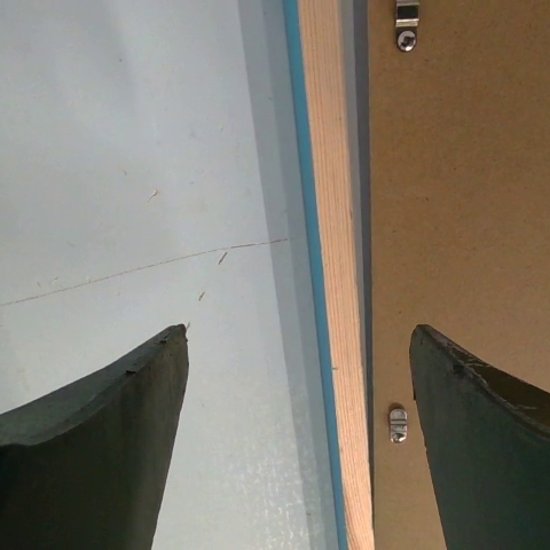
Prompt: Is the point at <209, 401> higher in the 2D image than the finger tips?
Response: no

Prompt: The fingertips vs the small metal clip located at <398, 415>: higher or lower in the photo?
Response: higher

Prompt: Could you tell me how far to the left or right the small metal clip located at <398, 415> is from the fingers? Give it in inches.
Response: right: 2.0

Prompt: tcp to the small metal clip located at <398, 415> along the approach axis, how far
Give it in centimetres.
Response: 2.7

